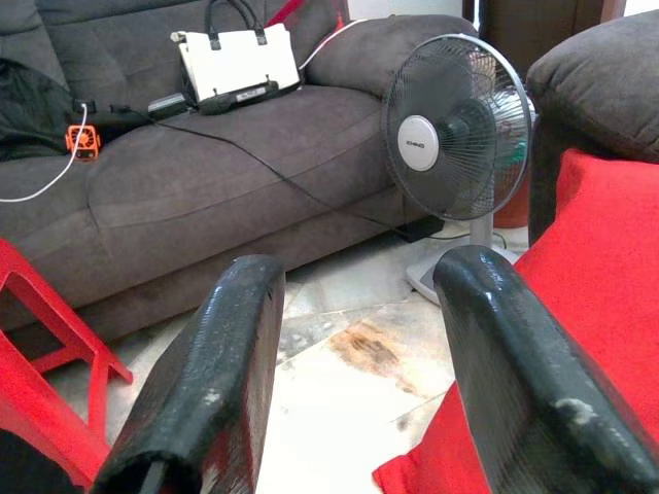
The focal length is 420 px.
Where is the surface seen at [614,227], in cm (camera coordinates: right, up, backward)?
(30.0, 2.0, -43.9)

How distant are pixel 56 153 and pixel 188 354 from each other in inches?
47.00

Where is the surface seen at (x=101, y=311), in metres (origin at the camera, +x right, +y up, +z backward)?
(-0.490, -0.139, -0.891)

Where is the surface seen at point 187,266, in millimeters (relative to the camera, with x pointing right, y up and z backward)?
(-314, -43, -919)

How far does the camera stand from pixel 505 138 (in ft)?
2.33

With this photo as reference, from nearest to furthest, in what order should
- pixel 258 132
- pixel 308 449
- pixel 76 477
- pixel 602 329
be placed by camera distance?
pixel 602 329 → pixel 76 477 → pixel 308 449 → pixel 258 132

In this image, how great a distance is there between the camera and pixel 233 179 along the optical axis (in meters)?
0.86

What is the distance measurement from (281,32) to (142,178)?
0.60 meters

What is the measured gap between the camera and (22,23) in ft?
3.59

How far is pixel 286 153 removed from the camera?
89.0 centimetres

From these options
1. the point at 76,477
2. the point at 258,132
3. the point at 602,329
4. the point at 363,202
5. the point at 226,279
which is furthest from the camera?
the point at 363,202

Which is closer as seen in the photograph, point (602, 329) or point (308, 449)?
point (602, 329)

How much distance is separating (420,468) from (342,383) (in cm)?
26.1

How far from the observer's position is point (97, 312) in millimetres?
889

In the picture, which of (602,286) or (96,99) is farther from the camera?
(96,99)

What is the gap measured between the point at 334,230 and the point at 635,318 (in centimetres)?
70.7

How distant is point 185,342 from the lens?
0.07 meters

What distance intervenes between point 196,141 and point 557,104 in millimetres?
679

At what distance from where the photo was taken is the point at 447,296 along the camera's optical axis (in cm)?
9.8

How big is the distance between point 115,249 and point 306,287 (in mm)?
473

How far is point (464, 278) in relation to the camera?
8.8cm

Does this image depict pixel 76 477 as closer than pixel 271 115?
Yes

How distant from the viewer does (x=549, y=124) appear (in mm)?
581
